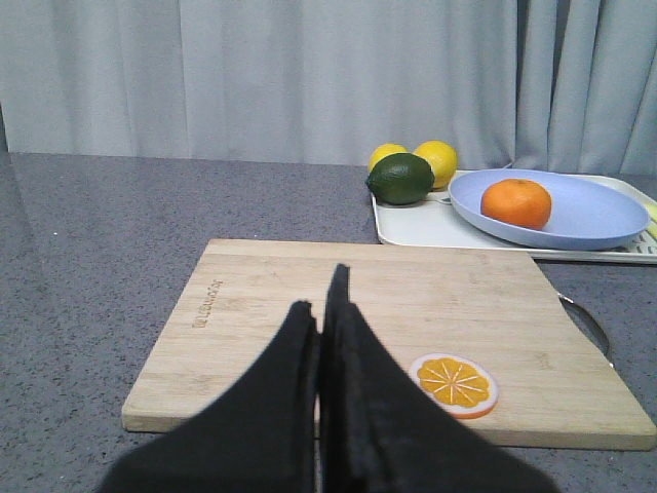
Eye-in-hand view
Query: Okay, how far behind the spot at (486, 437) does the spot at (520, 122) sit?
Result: 0.492 m
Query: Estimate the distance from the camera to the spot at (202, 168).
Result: 0.795 m
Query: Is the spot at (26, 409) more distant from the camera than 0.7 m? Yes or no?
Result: No
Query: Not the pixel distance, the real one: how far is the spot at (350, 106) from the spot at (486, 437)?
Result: 0.588 m
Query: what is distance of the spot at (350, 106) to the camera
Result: 0.804 m
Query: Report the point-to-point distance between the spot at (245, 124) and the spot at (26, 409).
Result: 0.564 m
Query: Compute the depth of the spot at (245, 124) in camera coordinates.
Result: 0.815 m
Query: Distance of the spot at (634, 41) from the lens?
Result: 0.750 m
